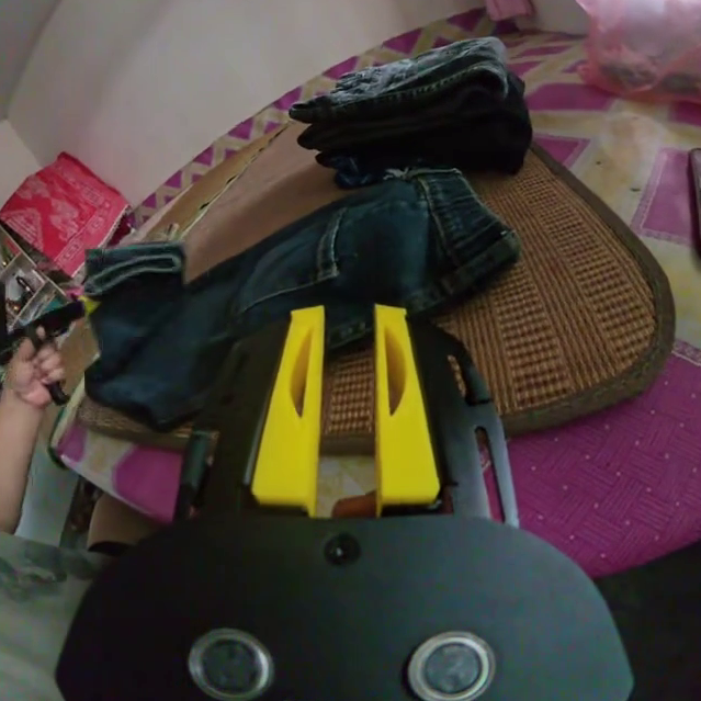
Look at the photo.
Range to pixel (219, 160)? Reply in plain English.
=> The estimated depth of pixel (219, 160) from the camera is 1.93 m.
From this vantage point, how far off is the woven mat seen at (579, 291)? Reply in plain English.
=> The depth of the woven mat seen at (579, 291) is 0.21 m.
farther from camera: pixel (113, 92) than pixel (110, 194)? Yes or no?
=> No.
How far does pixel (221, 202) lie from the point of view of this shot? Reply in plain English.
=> Pixel (221, 202) lies at roughly 0.97 m from the camera.
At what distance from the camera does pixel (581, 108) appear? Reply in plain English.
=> The z-distance from the camera to pixel (581, 108) is 0.34 m.
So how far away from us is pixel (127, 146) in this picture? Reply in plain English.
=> Pixel (127, 146) is at a depth of 1.85 m.
